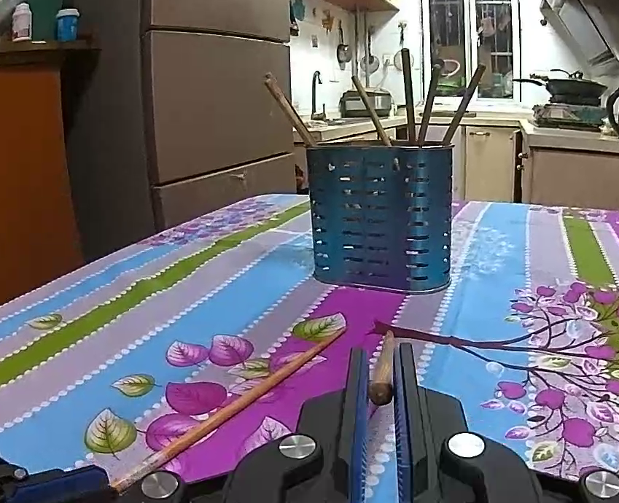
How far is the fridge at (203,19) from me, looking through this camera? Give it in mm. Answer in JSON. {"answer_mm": 961}
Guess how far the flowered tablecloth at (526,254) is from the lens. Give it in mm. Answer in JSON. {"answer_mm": 489}
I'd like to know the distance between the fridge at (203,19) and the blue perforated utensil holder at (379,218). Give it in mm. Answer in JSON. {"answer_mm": 823}
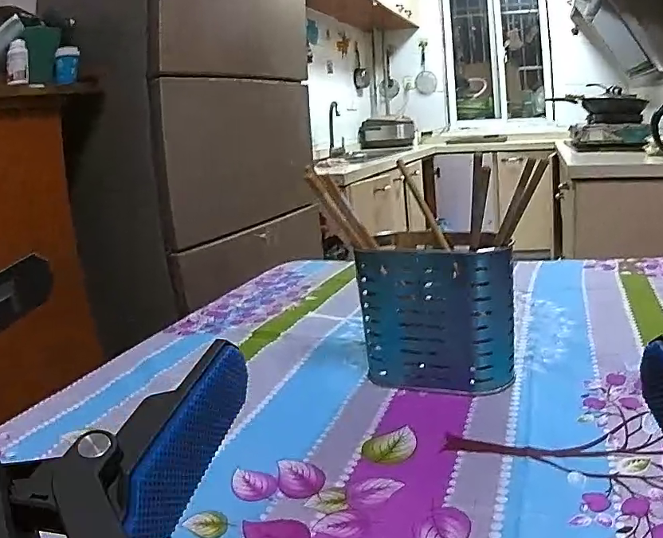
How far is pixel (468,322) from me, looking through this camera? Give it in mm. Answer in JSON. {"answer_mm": 417}
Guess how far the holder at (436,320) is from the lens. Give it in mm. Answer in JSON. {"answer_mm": 429}
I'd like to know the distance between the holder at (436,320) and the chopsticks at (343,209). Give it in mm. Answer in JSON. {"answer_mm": 131}
